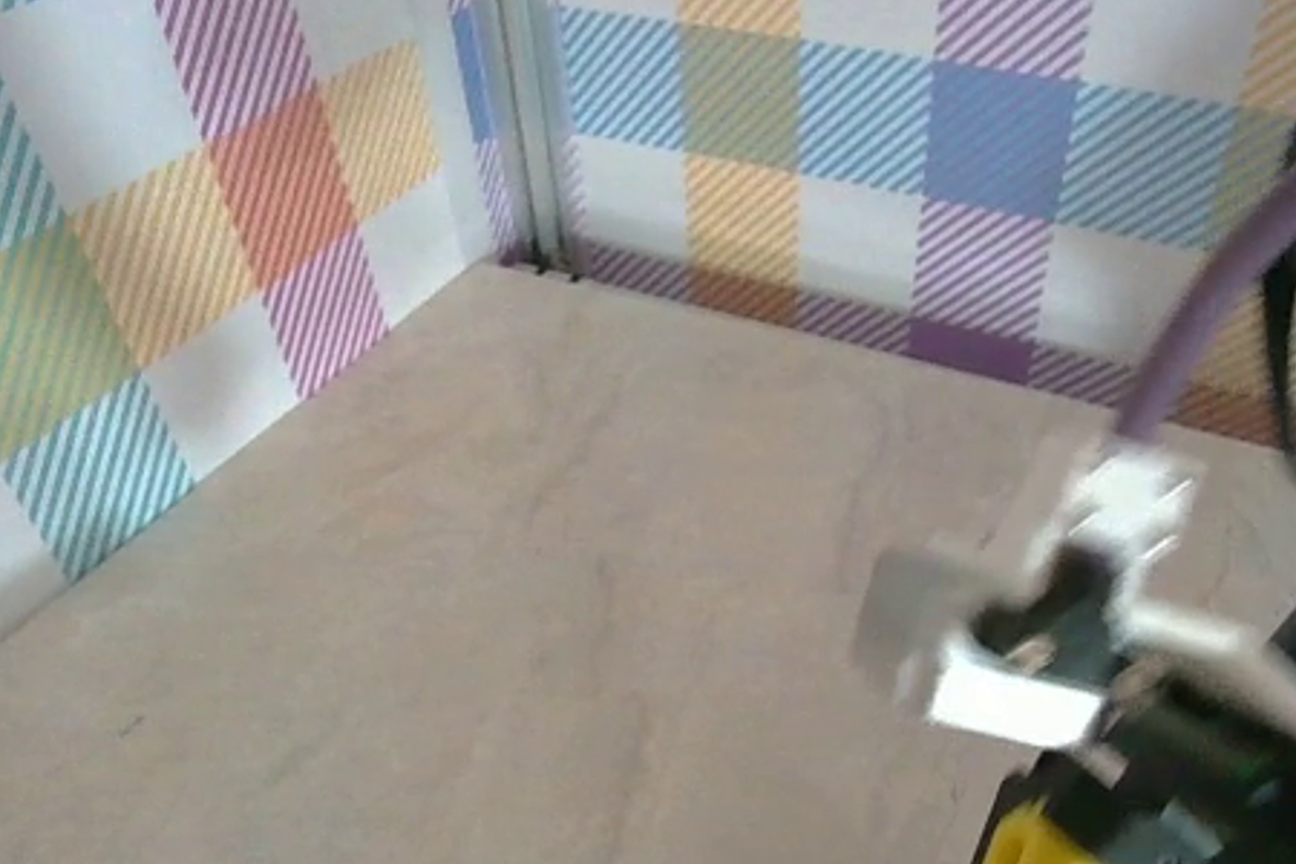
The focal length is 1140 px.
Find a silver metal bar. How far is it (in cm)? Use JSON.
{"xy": [525, 154], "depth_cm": 81.5}
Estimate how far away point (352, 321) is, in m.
0.729
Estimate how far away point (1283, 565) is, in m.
0.586
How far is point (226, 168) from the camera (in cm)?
61.0
